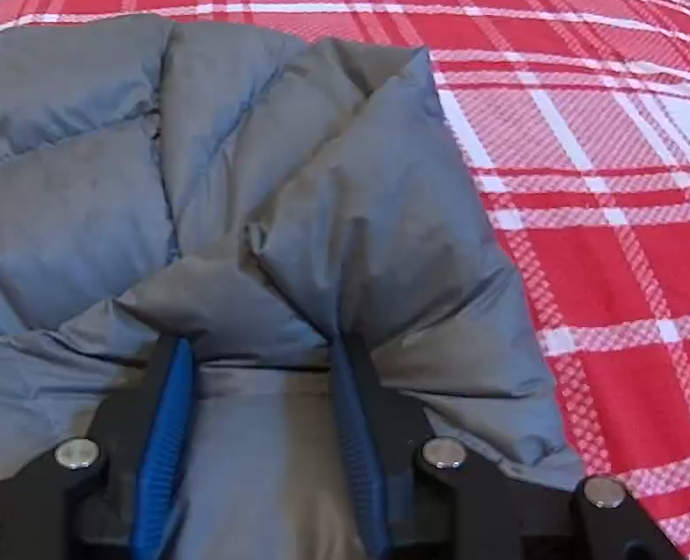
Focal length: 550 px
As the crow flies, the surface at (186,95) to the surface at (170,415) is 8.6 cm.
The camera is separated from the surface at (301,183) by 11.5 cm.
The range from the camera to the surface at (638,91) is 19.2 cm.
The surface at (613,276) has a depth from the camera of 14.1 cm.
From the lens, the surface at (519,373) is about 10.7 cm away.
